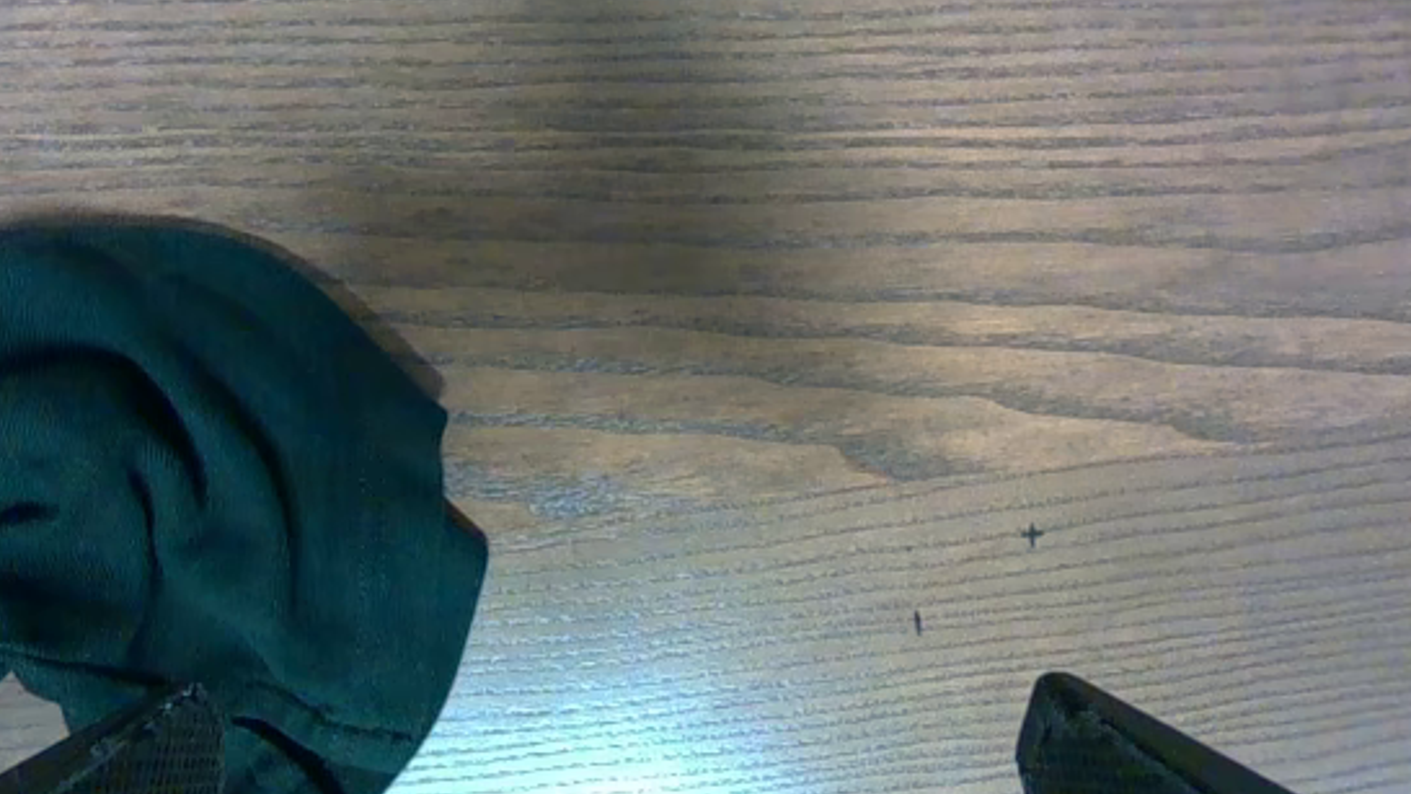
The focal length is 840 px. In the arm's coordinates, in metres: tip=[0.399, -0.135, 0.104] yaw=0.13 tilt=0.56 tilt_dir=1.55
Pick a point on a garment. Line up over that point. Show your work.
Garment: pixel (107, 446)
Spot straight below the gripper: (554, 608)
Error right in the picture ≈ -0.095 m
Error up in the picture ≈ 0.037 m
Picture right, in the arm's axes = (cos(yaw), sin(yaw)) = (cos(0.13), sin(0.13)) = (0.992, 0.130)
Picture up, in the arm's axes = (-sin(yaw), cos(yaw)) = (-0.130, 0.992)
Move = error right × picture right + error up × picture up = -0.095 × (0.992, 0.130) + 0.037 × (-0.130, 0.992) = (-0.099, 0.024) m
Goal = tip + move = (0.399, -0.135) + (-0.099, 0.024) = (0.300, -0.111) m
Length of the move = √((-0.099)² + 0.024²) = 0.102 m
Already lined up (within 0.02 m)? 0.102 ≥ 0.02, so no
